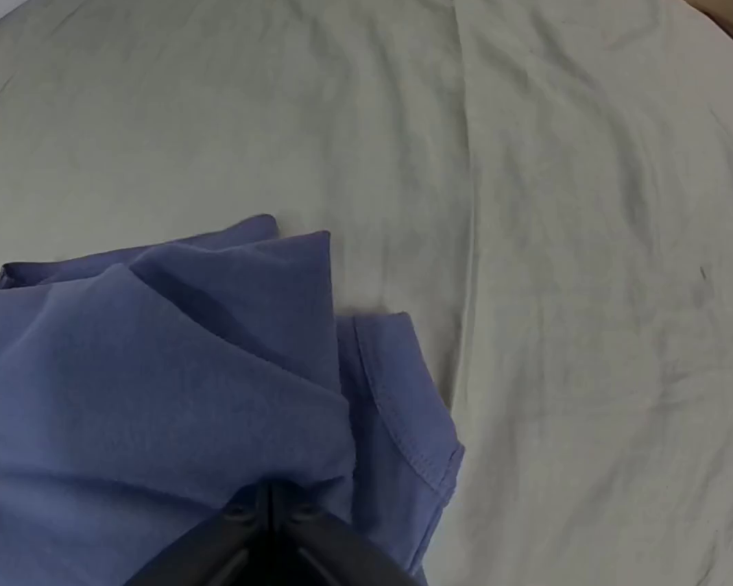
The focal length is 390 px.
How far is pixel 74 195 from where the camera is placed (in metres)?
0.186

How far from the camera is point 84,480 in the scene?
0.092 metres

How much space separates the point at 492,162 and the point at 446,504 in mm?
148

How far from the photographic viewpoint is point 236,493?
93 mm

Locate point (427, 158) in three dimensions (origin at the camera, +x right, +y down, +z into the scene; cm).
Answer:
(3.1, -6.3, 18.1)

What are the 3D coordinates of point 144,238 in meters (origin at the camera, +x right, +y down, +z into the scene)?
(-0.108, -0.029, 0.169)

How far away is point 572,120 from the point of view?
7.63 inches

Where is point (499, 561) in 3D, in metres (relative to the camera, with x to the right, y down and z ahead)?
(0.053, 0.090, 0.112)

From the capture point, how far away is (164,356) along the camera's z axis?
99 millimetres

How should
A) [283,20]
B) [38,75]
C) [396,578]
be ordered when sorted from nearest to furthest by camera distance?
[396,578] → [283,20] → [38,75]

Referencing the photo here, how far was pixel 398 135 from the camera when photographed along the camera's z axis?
0.188 metres

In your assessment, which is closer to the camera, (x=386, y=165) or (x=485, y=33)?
(x=386, y=165)

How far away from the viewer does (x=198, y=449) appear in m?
0.097

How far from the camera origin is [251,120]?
0.198 meters

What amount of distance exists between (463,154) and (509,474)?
0.459 ft

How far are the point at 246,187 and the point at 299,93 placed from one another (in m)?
0.073

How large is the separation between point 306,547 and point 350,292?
101 millimetres

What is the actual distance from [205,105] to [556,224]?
0.204m

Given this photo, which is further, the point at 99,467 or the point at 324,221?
the point at 324,221

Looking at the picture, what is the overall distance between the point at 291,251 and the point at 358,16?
0.736 feet

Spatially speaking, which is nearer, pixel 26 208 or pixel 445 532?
pixel 445 532

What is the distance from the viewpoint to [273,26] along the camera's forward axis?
0.245 metres

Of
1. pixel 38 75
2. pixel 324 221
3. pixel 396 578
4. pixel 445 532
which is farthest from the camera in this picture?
pixel 38 75
